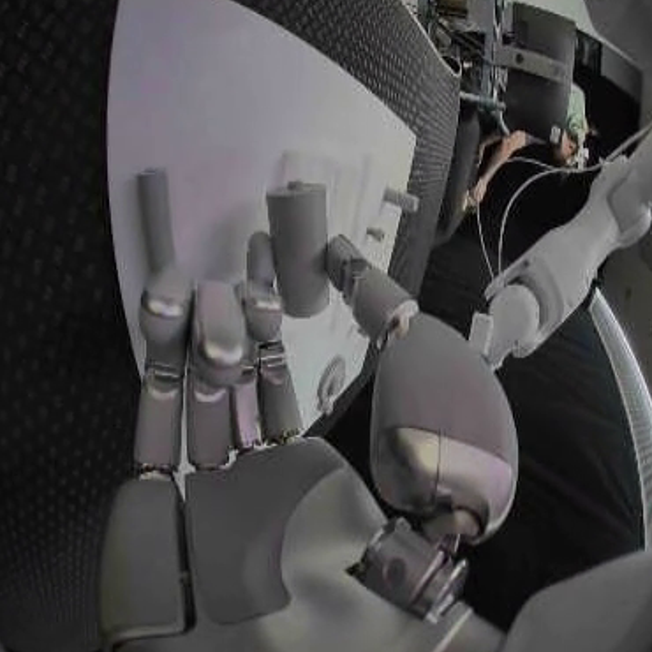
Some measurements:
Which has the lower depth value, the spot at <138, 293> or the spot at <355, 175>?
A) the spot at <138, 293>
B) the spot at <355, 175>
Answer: A)
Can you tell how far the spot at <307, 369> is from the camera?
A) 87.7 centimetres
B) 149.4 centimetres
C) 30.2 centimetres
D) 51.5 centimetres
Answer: C)
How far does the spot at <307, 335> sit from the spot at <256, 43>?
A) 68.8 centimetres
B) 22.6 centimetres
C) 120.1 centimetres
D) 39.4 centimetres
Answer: B)
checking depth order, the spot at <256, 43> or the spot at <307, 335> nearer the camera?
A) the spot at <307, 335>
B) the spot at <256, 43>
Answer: B)
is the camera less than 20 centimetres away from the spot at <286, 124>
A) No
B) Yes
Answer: B)
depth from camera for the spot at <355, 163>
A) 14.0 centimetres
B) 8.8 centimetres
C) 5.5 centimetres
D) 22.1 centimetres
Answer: D)
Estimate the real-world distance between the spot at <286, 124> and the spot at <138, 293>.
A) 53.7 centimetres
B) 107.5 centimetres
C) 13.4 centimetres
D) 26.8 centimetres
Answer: C)
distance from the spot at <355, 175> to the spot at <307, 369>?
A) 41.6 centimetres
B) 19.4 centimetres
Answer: B)
